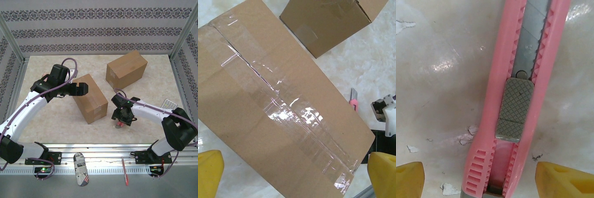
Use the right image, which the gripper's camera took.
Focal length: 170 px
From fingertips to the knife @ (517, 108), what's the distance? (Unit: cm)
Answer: 4.0
